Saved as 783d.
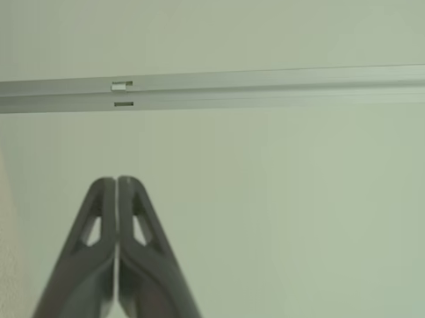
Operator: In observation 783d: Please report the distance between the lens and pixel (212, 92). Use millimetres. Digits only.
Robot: 767
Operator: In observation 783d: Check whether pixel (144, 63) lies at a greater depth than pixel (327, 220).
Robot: No
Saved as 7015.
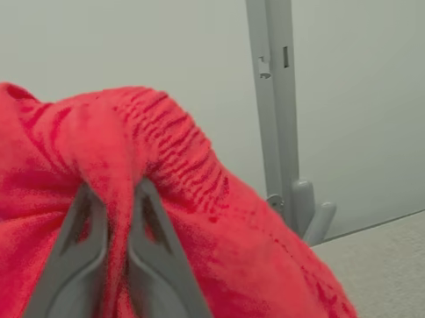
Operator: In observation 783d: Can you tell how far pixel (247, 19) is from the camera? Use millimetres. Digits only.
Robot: 703
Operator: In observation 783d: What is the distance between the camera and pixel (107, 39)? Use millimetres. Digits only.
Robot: 684
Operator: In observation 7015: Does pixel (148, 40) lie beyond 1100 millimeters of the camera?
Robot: No
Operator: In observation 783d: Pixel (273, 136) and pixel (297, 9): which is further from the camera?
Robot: pixel (273, 136)
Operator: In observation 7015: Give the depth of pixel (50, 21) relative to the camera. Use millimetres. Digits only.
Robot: 551
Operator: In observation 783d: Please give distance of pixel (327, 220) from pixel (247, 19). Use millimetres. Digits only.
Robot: 465
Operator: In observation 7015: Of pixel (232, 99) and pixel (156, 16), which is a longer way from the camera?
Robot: pixel (232, 99)
